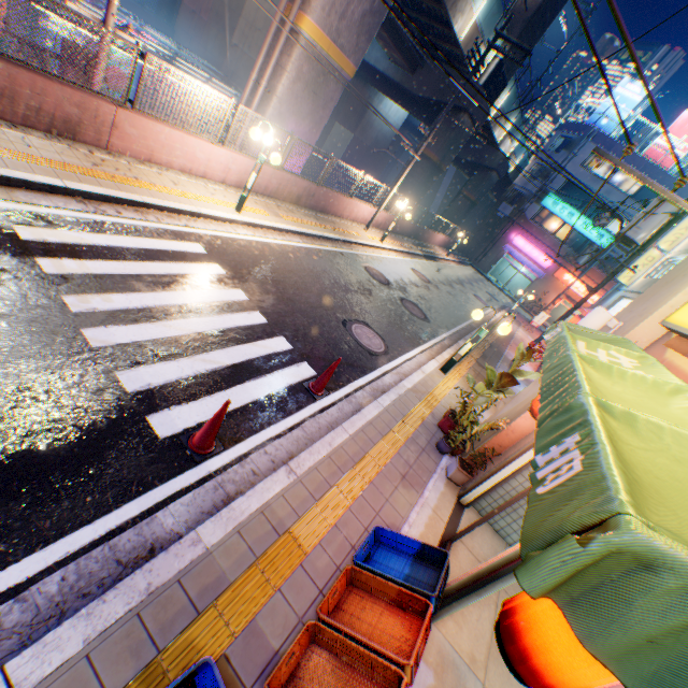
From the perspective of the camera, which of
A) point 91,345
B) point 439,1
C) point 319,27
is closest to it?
point 91,345

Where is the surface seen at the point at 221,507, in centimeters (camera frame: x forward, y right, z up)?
(379, -134, -180)

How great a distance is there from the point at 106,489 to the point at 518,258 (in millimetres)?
40408

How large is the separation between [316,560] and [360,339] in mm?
5752

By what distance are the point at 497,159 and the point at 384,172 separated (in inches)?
2016

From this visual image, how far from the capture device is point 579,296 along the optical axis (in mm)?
34812

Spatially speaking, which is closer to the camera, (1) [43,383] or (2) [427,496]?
(1) [43,383]

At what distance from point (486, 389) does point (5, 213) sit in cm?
867

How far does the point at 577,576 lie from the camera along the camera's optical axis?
0.95 m

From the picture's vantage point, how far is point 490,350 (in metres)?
14.8

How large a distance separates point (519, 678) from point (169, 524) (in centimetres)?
308

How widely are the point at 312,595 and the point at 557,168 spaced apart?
41828 millimetres

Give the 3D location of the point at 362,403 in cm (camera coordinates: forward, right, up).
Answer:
(679, 37, -118)

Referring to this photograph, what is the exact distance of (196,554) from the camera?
3.16 metres

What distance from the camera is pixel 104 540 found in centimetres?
303

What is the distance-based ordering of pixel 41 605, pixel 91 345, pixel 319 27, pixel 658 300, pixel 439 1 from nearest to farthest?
pixel 41 605 → pixel 91 345 → pixel 658 300 → pixel 319 27 → pixel 439 1

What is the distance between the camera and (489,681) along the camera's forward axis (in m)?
3.89

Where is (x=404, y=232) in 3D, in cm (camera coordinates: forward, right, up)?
(2377, 420, 769)

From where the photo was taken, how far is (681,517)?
43.9 inches

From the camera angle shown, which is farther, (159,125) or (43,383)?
(159,125)

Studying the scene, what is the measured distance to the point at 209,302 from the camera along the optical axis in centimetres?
637

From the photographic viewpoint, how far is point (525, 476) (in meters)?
5.54

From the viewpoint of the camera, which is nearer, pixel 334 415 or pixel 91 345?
pixel 91 345
